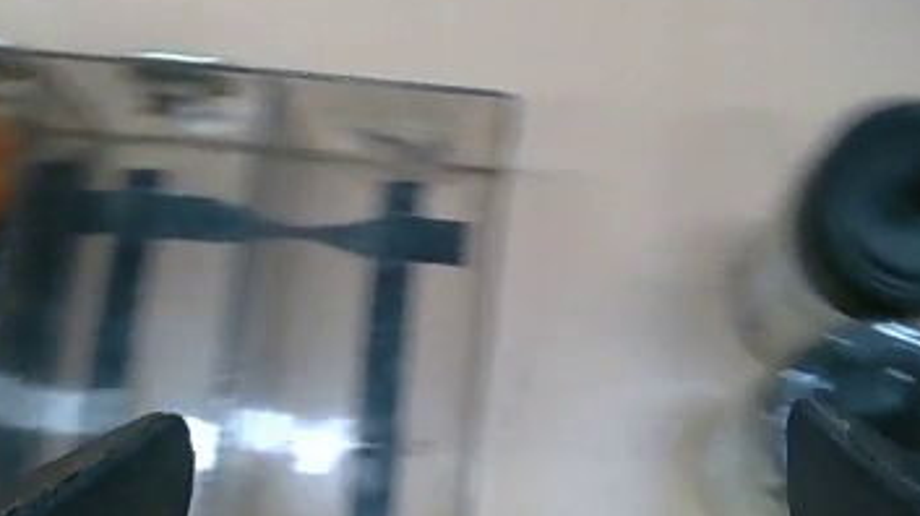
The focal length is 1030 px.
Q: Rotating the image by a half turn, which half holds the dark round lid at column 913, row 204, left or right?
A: left
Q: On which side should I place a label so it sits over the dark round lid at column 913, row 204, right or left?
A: right
